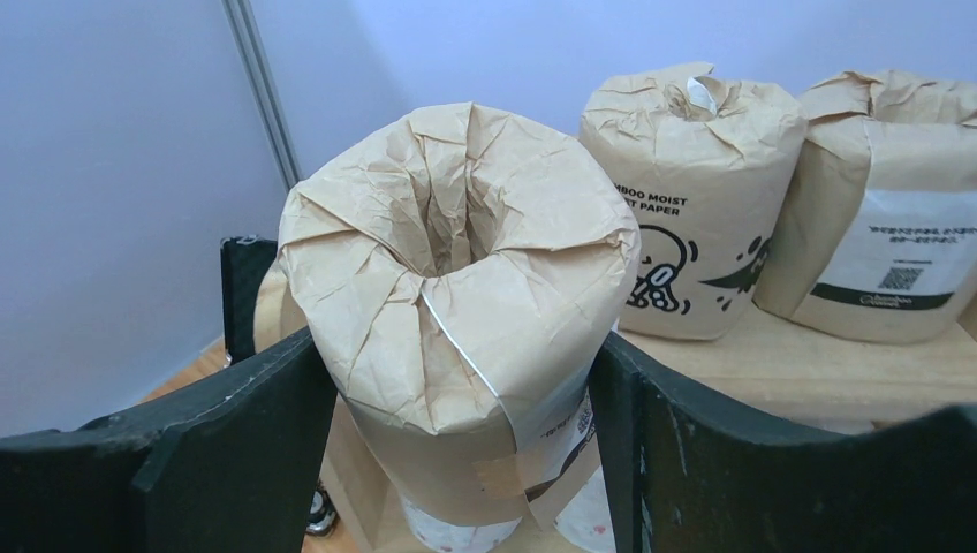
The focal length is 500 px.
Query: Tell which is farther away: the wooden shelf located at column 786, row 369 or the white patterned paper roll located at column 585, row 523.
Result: The white patterned paper roll
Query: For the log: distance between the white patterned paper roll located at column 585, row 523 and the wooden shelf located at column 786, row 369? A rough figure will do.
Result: ~194 millimeters
